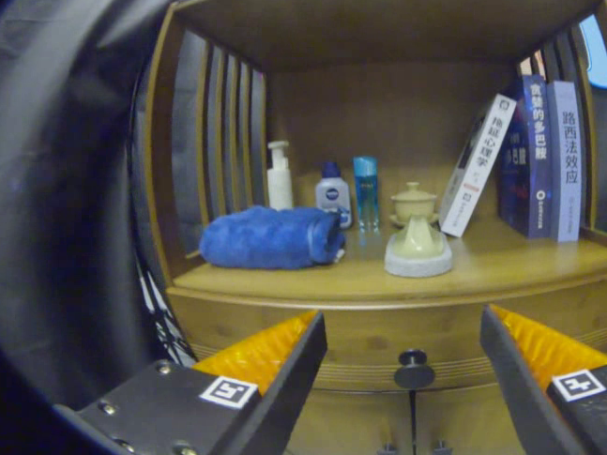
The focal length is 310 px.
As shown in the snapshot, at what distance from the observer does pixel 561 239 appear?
12.11 inches

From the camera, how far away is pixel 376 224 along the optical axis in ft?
1.763

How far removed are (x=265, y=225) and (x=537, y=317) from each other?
0.324 m

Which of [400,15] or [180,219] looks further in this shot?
[180,219]

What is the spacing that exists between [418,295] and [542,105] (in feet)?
1.117

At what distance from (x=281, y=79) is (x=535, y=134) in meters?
0.512

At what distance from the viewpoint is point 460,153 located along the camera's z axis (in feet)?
1.742

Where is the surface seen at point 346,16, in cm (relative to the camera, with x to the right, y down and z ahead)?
(3.2, -33.0, 32.9)

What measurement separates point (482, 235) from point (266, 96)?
0.518 m

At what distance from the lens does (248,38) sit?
399 mm

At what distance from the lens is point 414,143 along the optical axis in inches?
21.72

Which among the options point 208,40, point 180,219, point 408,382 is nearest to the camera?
point 408,382

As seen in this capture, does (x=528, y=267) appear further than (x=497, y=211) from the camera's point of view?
No

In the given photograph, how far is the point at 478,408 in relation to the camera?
0.906 ft

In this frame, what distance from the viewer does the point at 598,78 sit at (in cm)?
41.4

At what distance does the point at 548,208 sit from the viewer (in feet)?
1.064

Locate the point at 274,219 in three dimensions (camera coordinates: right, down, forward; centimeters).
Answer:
(-3.8, -1.2, 39.7)

